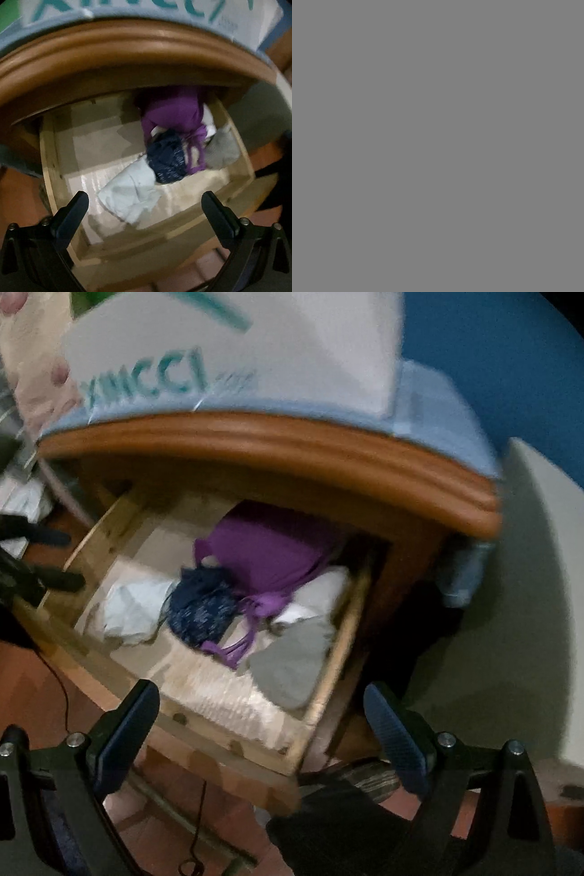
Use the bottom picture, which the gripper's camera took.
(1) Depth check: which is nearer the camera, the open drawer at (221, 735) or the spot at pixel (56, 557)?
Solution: the open drawer at (221, 735)
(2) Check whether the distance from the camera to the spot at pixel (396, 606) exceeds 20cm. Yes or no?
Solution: yes
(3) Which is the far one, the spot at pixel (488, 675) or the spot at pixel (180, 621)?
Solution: the spot at pixel (180, 621)
